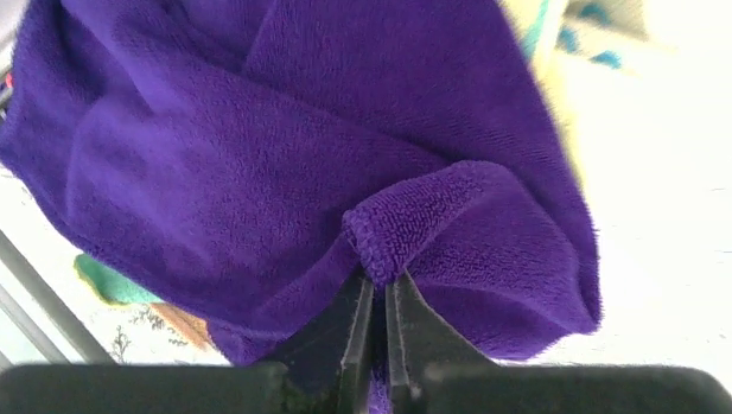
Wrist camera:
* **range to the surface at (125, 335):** 288mm
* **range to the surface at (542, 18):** 194mm
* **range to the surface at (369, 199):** 138mm
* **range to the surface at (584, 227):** 199mm
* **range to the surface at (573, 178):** 196mm
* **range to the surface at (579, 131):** 236mm
